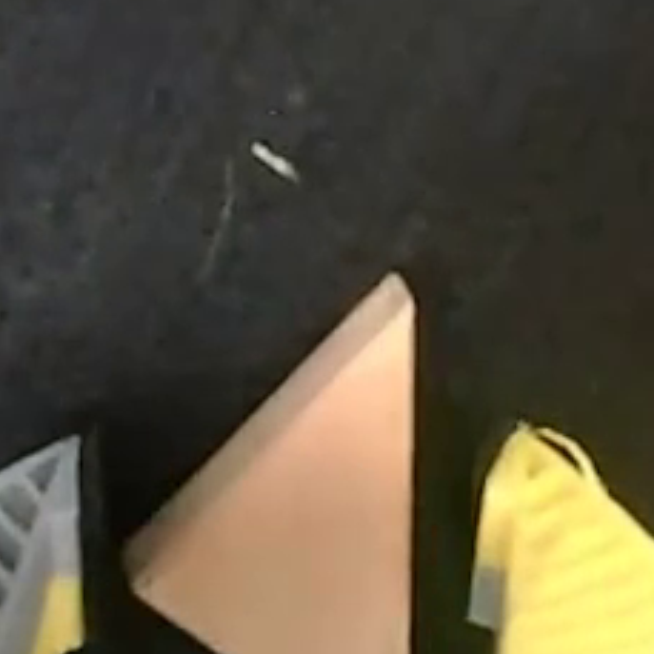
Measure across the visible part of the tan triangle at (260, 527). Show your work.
True size ~ 2.4 cm
Opposite edges: (144, 526), (412, 529)
Size in pixels = sqrt((412 - 144)**2 + (529 - 526)**2) = 268 px
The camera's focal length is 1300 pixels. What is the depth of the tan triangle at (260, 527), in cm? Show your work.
Distance = focal length * true size / size in pixels = 1300 * 2.4 / 268 = 11.6 cm
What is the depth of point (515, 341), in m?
0.115
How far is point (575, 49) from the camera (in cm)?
10.8
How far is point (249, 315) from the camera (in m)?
0.113
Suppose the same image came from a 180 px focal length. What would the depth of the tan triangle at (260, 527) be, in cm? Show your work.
Distance = focal length * true size / size in pixels = 180 * 2.4 / 268 = 1.6 cm
